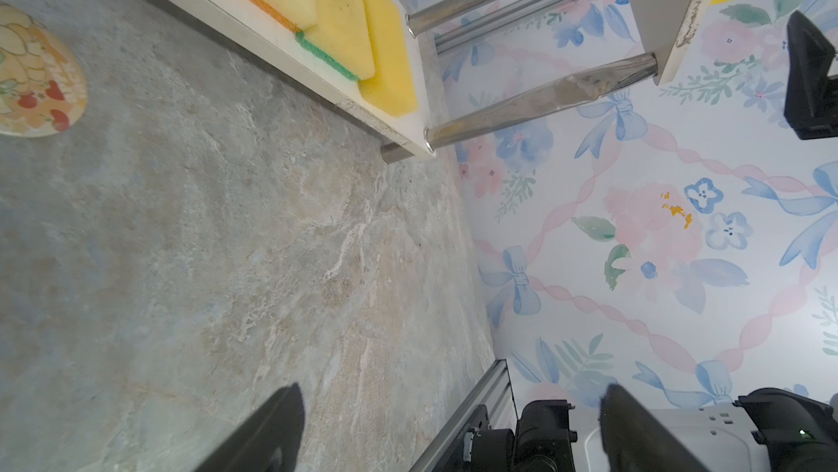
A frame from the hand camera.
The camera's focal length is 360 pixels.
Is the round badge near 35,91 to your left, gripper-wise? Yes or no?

yes

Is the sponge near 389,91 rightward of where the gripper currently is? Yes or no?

no

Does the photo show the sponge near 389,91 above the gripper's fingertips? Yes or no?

Yes.

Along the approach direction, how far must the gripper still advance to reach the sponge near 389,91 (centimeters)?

Roughly 27.5 cm.

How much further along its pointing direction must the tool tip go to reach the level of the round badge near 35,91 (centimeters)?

Approximately 10.8 cm.

